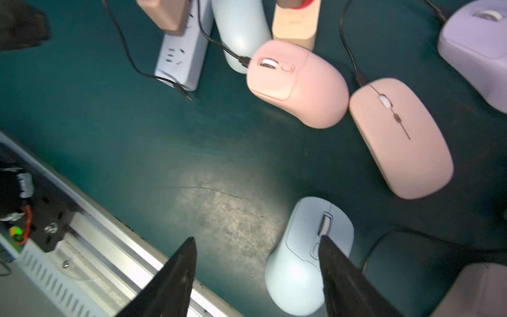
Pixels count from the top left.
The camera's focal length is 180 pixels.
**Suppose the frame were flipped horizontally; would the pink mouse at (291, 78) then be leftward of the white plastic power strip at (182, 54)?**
yes

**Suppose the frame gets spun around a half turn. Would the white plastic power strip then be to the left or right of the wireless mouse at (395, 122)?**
right

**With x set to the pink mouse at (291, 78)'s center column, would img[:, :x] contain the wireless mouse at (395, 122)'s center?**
no

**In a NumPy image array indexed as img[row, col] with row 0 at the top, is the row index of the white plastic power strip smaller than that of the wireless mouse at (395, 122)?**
yes

